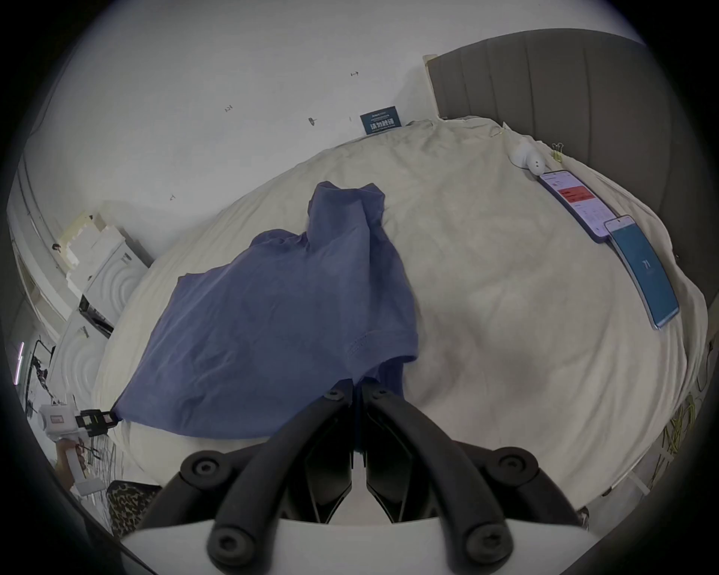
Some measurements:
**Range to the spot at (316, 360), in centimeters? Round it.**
19

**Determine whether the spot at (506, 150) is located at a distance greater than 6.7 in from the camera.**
Yes

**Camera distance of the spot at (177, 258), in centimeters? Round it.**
68

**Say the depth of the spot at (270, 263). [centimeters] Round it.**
29

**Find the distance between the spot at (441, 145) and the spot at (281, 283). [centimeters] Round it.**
47

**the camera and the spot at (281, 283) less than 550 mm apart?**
Yes

